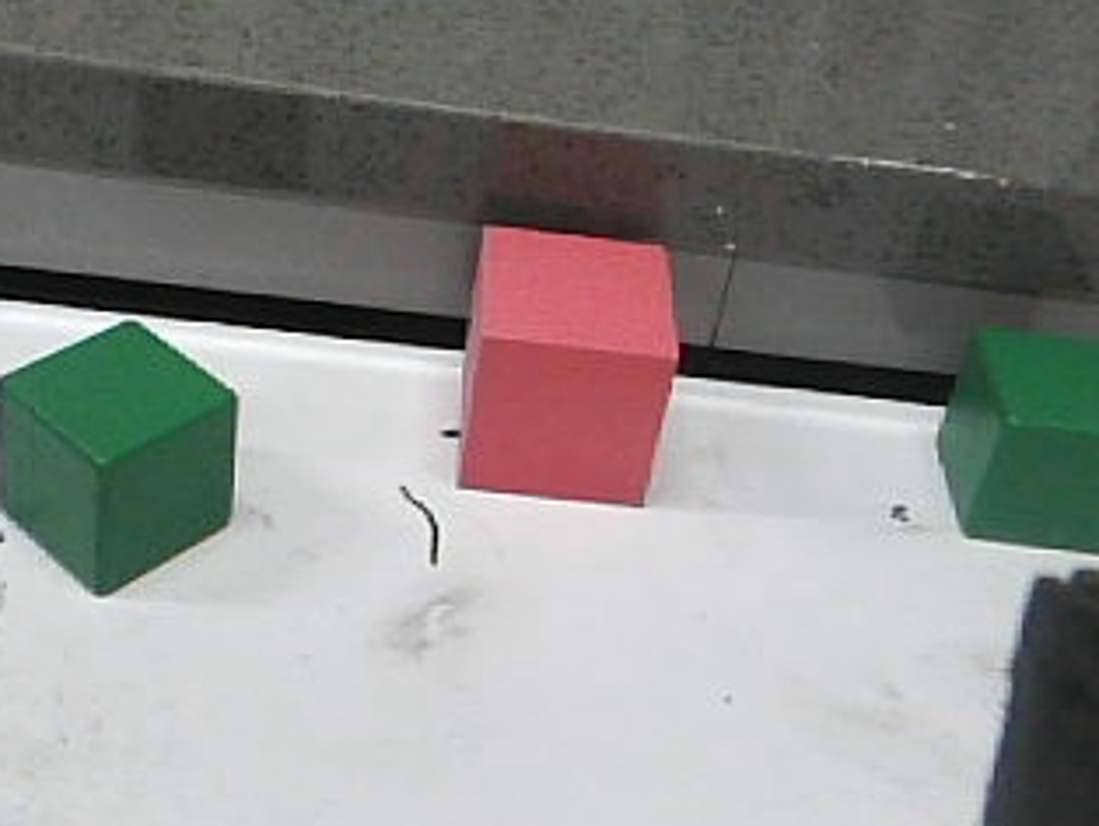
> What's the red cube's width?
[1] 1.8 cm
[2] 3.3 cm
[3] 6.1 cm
3
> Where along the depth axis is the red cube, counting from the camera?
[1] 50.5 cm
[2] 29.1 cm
1
